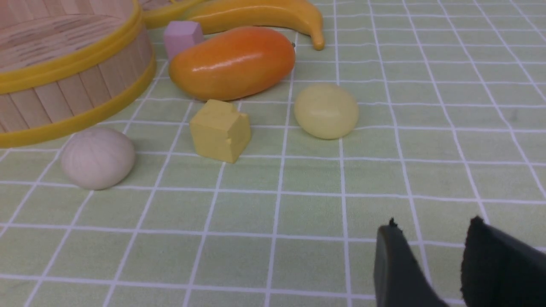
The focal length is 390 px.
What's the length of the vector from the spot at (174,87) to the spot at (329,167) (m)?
~0.195 m

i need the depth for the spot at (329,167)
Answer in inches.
~12.2 in

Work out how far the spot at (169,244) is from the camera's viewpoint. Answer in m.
~0.263 m

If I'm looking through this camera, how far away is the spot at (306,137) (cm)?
~33.8 cm

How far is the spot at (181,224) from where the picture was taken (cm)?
~27.4 cm

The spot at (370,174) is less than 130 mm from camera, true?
nope

